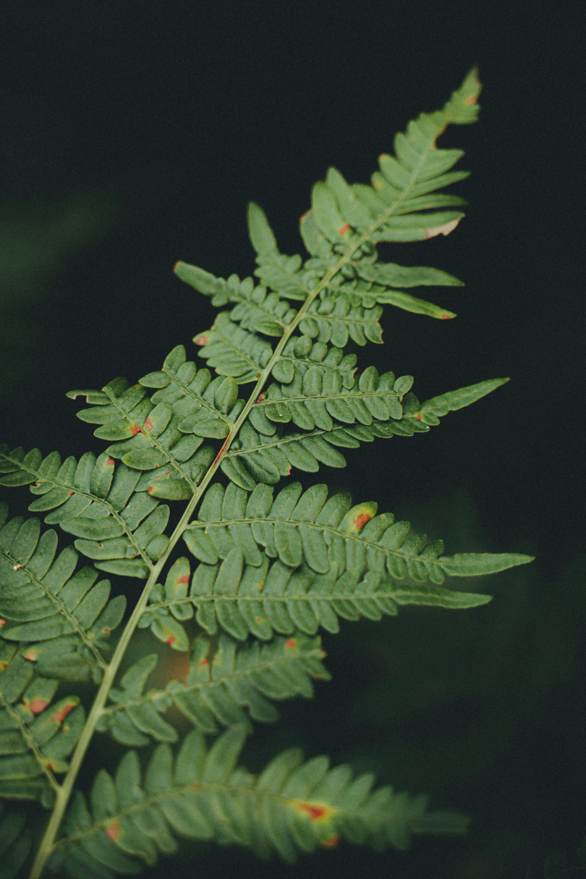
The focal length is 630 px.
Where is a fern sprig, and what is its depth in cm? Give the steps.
Location: (233, 809)
Opposite edges: (68, 816), (461, 816)
Size in pixels = 461 - 68 = 393 px
Real size ≈ 7.9 cm
Distance from the camera = focal length * real size / size in pixels = 630 * 7.9 / 393 = 12.7 cm
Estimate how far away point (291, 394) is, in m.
0.177
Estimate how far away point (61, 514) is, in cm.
16.3
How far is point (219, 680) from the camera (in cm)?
14.1
